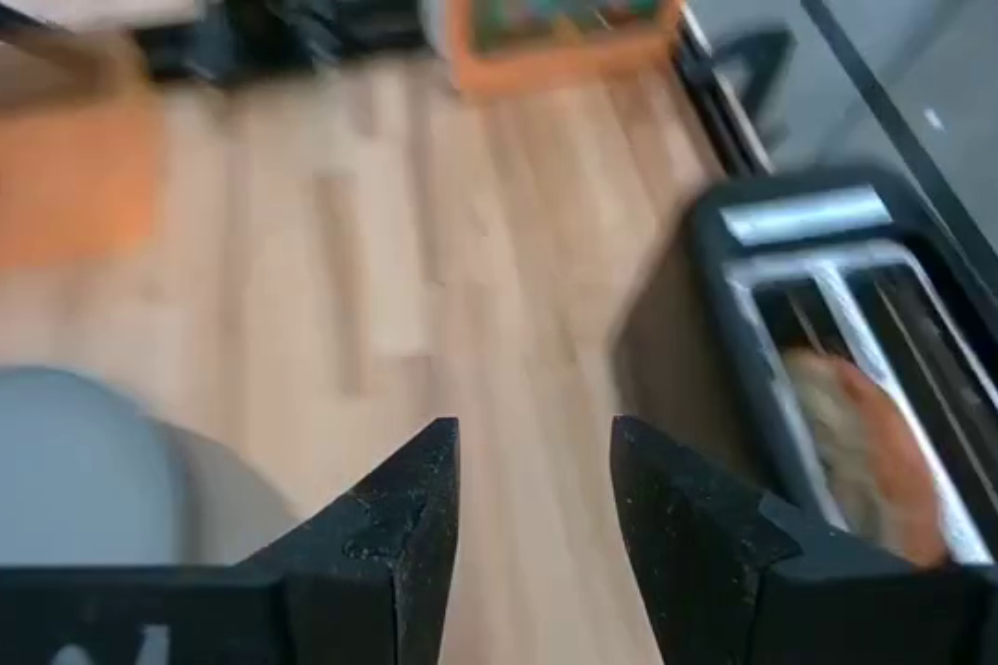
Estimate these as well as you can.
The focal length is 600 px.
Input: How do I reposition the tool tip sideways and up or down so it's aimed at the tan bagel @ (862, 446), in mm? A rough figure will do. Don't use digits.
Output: right by one hundred twenty-four millimetres / down by fifty-five millimetres
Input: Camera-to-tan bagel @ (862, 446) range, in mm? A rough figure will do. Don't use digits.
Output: two hundred eleven millimetres
